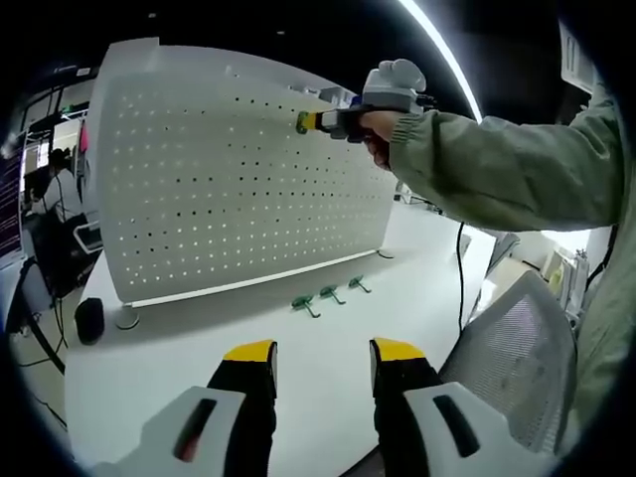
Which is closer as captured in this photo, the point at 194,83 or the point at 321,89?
the point at 194,83

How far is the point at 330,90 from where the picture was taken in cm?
247.7

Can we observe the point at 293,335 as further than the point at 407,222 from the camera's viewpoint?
No

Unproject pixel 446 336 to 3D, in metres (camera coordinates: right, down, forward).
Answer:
(0.235, 0.176, 0.316)

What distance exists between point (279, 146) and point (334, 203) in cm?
18.4

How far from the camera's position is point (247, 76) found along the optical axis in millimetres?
2045

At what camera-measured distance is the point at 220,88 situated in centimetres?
22.1

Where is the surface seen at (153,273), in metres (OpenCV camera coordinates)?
(-0.271, 0.050, 0.257)

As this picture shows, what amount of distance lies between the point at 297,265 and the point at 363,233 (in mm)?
220

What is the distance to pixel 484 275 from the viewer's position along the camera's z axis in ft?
1.99

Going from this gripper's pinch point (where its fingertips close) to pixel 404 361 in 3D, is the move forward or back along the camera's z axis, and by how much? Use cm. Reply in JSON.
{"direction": "back", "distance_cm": 4.4}

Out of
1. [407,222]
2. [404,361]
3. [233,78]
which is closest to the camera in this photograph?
[404,361]

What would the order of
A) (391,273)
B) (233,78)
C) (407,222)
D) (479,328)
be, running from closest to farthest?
(233,78)
(479,328)
(391,273)
(407,222)

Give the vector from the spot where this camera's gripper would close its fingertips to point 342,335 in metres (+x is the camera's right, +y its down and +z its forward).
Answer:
(0.035, 0.095, 0.182)

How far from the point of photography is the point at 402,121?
17.7cm

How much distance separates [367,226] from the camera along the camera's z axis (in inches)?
22.73

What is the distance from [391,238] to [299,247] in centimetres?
51.2

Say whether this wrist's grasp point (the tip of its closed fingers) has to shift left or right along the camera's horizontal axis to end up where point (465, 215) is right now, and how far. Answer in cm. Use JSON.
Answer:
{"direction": "right", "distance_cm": 14.2}

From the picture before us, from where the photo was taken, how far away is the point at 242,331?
0.28m

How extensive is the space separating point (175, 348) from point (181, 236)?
0.555ft

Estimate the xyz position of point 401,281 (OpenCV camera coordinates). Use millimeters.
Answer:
(203, 98, 498)

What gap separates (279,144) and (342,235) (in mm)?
275

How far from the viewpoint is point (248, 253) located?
37.0 centimetres

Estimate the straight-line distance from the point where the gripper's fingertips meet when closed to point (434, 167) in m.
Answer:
0.17

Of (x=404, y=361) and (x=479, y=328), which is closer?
(x=404, y=361)

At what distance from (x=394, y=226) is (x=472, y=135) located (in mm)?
938

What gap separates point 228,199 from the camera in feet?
1.01
